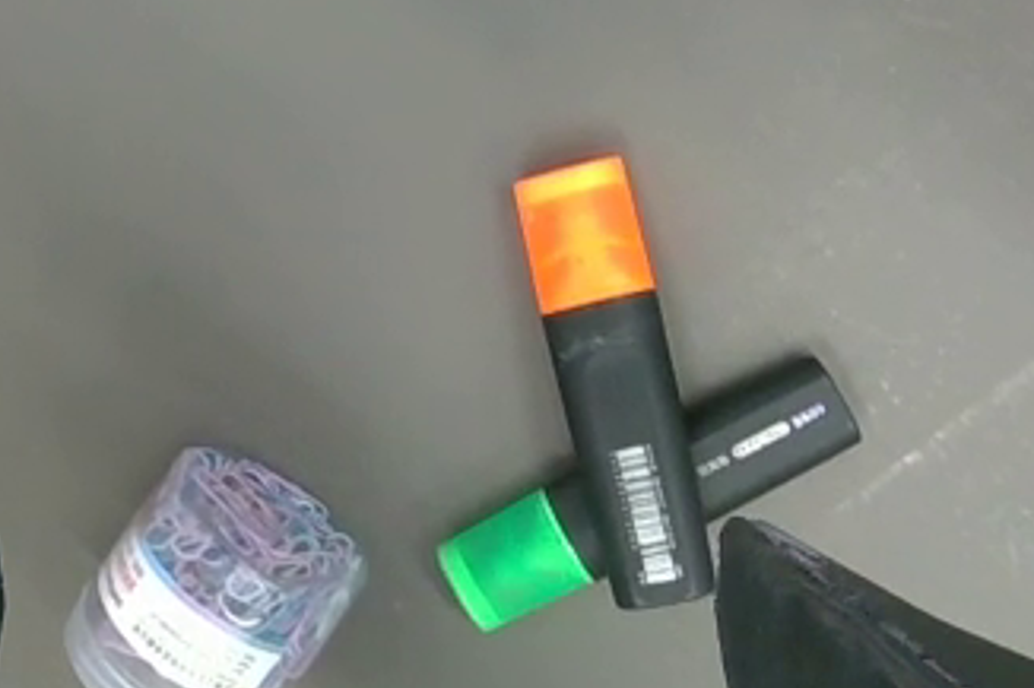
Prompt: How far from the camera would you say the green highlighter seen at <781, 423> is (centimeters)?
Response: The camera is 29.4 cm from the green highlighter seen at <781, 423>.

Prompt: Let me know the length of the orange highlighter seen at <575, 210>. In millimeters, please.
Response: 104 mm or so.

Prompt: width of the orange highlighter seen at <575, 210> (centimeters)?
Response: About 2.6 cm.

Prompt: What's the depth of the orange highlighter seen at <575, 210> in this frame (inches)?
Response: I'd estimate 11.4 in.

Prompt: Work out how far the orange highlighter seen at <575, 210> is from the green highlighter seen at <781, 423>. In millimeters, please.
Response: Just about 71 mm.

